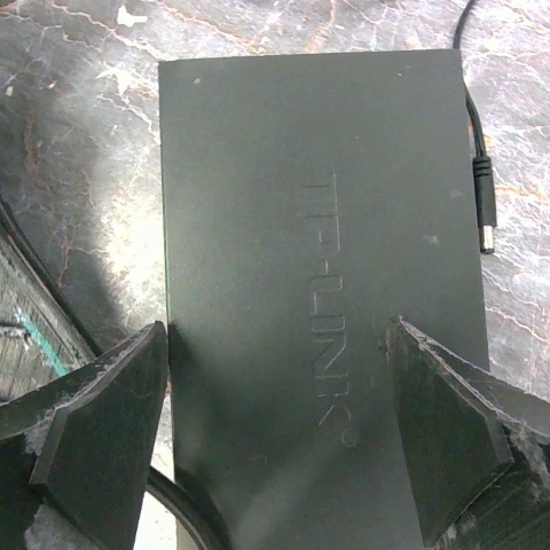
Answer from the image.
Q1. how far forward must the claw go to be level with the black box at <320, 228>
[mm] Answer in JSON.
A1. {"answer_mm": 28}

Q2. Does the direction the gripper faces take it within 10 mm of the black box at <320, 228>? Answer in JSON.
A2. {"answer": false}

